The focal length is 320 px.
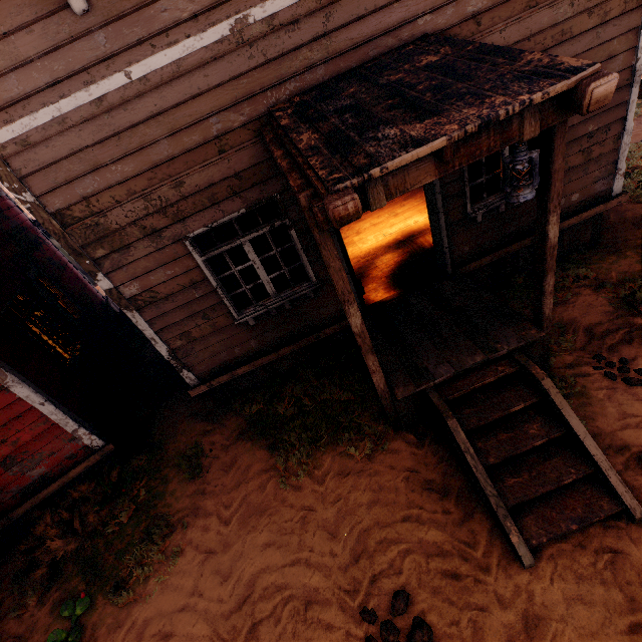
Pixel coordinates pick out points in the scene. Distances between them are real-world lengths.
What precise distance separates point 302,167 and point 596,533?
452 cm

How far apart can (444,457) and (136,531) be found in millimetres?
4598

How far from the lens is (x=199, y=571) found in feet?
13.2

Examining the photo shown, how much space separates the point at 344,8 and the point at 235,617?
6734 mm

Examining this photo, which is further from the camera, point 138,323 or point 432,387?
point 138,323

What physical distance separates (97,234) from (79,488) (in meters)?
4.20

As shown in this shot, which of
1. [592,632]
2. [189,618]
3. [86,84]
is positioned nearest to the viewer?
[592,632]

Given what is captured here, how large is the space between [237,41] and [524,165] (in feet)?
10.3

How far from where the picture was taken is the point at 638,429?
3.72 meters

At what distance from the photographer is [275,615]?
138 inches

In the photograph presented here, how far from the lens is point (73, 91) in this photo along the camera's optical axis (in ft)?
10.9

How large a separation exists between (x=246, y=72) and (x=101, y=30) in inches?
54.4

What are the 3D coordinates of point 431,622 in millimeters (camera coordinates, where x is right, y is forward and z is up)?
(1084, 3139, -2947)

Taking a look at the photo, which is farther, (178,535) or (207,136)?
(178,535)

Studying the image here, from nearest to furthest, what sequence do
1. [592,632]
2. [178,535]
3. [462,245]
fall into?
[592,632] → [178,535] → [462,245]

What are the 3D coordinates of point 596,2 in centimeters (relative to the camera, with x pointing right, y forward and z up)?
(336, 391, 388)

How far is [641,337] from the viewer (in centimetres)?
454

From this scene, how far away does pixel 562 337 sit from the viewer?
4906mm

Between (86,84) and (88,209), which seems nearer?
(86,84)

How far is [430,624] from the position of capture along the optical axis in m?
3.13

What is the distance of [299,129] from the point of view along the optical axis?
3.06m

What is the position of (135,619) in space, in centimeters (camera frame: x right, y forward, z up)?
(-223, 387, -360)

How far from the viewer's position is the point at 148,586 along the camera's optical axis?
4086 millimetres
